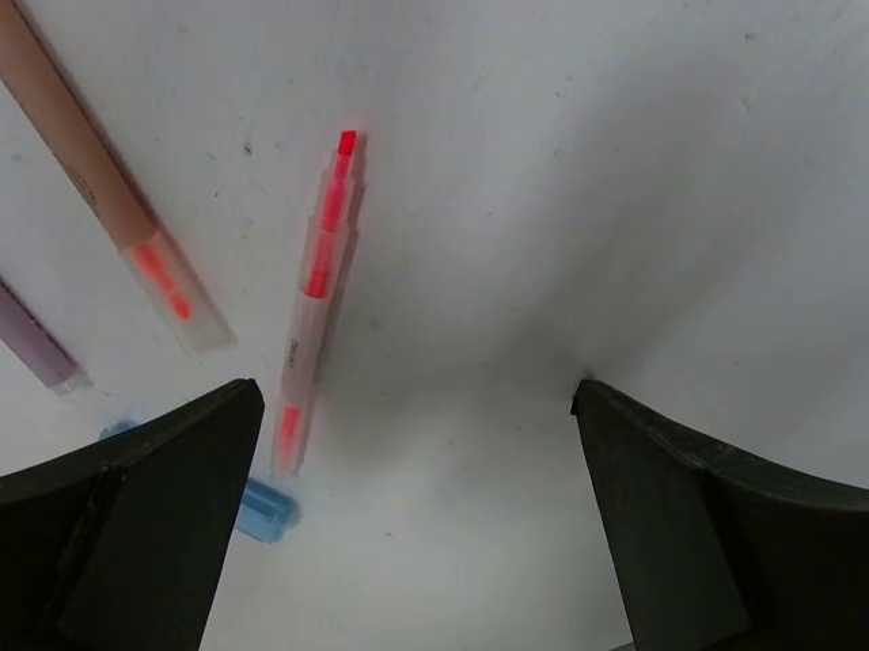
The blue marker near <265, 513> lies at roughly 21.6 centimeters from the camera.
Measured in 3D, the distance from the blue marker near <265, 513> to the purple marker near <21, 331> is 11.2 centimeters.
